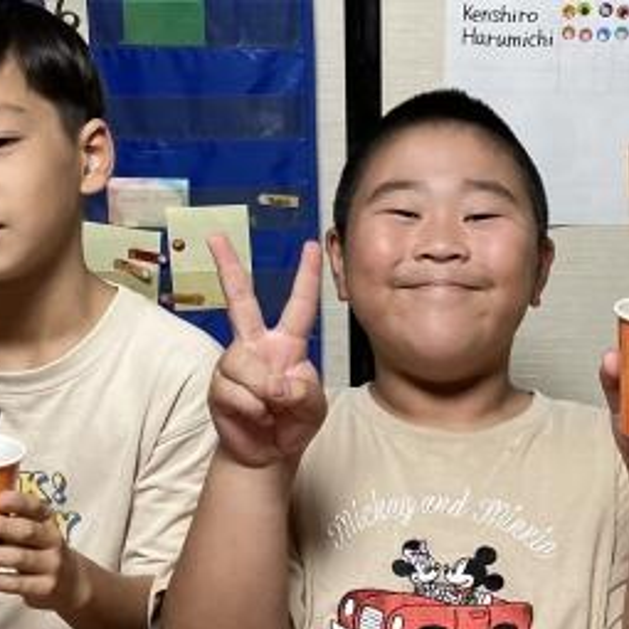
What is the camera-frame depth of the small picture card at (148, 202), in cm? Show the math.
Edge pixels: (107, 202), (189, 203)
Actual size across the view ≈ 12.9 cm
Size in the image = sqrt((189 - 107)^2 + (203 - 202)^2) = 82 px
Focal length ≈ 1320 px
Depth = focal length * actual size / size in the image = 1320 * 12.9 / 82 = 207.7 cm
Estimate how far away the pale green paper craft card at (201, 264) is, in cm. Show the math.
Edge pixels: (208, 205), (208, 310)
Actual size across the view ≈ 16.5 cm
Size in the image = 310 - 205 = 105 px
Depth = focal length * actual size / size in the image = 1320 * 16.5 / 105 = 207.4 cm
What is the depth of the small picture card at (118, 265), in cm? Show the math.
Edge pixels: (84, 257), (163, 257)
Actual size across the view ≈ 12.4 cm
Size in the image = 163 - 84 = 79 px
Depth = focal length * actual size / size in the image = 1320 * 12.4 / 79 = 207.2 cm
